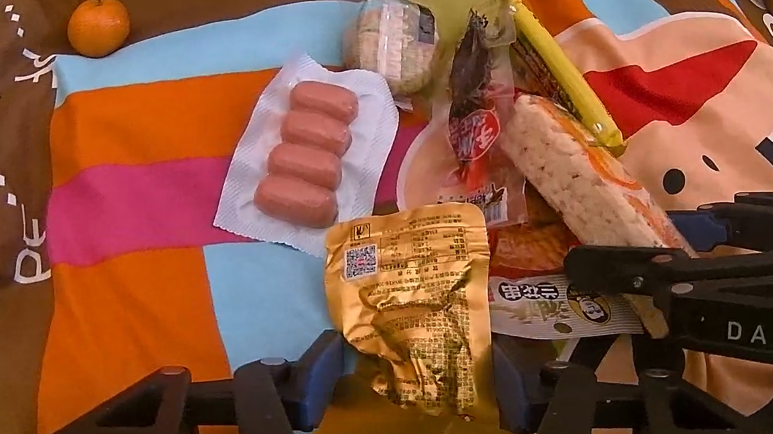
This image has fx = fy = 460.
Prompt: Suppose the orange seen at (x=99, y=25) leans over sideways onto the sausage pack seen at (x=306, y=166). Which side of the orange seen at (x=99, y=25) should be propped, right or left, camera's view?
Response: Right.

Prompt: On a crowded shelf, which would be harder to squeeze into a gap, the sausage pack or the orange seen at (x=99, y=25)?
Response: The sausage pack.

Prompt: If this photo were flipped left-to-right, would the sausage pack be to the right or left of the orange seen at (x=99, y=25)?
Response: Left.

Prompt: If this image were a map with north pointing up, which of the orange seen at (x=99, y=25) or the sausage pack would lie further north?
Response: The orange.

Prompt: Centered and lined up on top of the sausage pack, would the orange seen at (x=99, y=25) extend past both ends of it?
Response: No.

